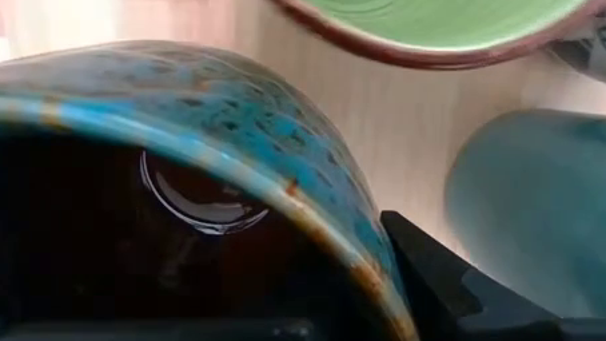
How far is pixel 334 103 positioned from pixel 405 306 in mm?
130

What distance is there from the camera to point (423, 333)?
7.3 centimetres

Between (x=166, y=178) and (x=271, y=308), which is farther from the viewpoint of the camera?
(x=166, y=178)

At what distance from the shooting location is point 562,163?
0.457ft

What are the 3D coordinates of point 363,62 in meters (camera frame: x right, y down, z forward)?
(0.026, -0.046, 0.181)

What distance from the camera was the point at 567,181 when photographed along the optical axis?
0.133 meters

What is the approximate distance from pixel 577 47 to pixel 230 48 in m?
0.154

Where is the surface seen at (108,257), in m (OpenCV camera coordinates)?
(-0.063, 0.028, 0.146)

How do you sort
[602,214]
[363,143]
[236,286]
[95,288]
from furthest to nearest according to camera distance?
[363,143], [236,286], [95,288], [602,214]

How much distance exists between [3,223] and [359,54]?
3.84 inches

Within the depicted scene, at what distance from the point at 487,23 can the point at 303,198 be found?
60mm

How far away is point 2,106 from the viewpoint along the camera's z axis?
0.055m

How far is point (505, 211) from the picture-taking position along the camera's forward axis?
0.517 ft

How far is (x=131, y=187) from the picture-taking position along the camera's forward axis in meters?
0.158

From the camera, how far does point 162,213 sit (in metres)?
0.167

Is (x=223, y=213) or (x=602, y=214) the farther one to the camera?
(x=223, y=213)

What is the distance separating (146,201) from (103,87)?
0.106 metres

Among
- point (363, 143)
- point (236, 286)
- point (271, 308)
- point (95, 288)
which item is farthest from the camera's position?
point (363, 143)

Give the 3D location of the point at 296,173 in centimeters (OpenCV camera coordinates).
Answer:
(-0.1, 0.0, 6.8)

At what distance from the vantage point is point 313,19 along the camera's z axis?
7.6 centimetres

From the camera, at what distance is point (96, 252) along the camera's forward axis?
14.4cm

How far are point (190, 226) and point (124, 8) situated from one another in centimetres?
11.4

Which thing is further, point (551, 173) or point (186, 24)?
point (186, 24)
